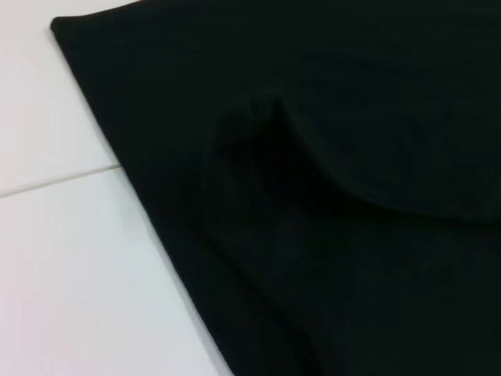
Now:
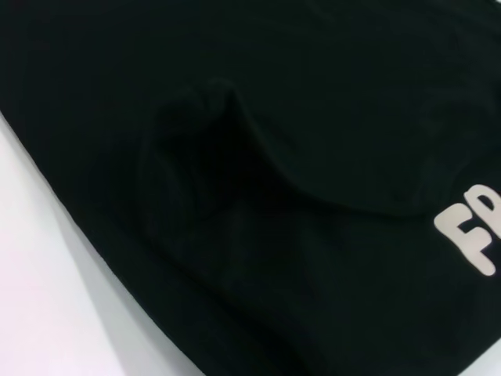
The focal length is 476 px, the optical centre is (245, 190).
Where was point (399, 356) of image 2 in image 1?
out of view
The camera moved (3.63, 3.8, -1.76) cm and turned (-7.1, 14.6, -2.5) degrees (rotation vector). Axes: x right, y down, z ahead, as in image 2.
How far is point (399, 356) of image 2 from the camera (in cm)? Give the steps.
In image 1: out of view, so can't triangulate
Depth ≈ 22.9 cm
